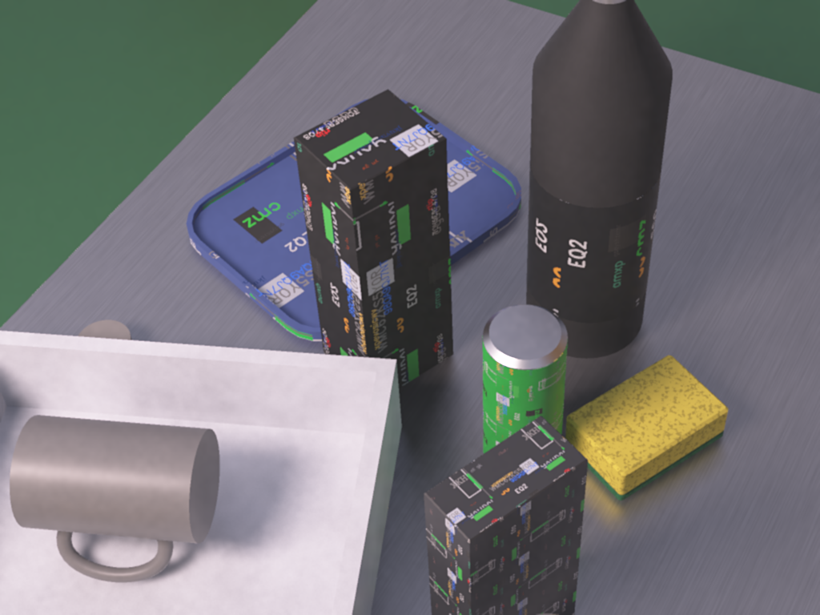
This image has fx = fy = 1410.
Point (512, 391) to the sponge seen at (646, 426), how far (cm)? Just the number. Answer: 12.1
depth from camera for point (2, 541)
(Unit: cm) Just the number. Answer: 94.7
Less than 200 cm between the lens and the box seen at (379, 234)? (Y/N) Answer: Y
